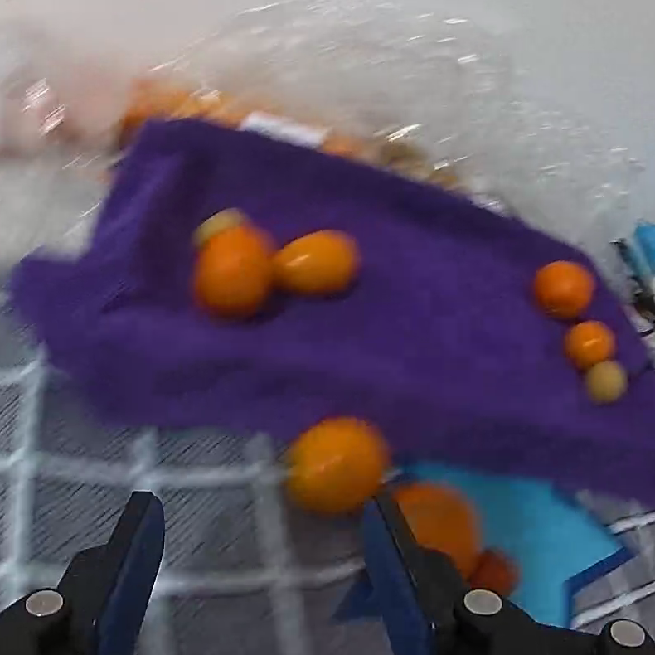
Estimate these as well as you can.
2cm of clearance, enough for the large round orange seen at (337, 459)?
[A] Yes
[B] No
[B]
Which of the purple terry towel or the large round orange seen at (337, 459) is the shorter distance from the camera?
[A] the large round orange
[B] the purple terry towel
[A]
